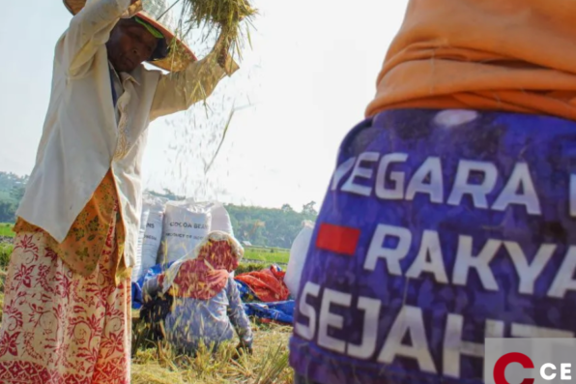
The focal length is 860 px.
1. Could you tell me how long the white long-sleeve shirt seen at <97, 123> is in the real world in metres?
The length of the white long-sleeve shirt seen at <97, 123> is about 0.67 m.
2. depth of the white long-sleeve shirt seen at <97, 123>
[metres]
From the lens, the white long-sleeve shirt seen at <97, 123> is about 2.30 m away.
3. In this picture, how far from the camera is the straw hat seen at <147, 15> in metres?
The distance from the camera to the straw hat seen at <147, 15> is 2.44 m.
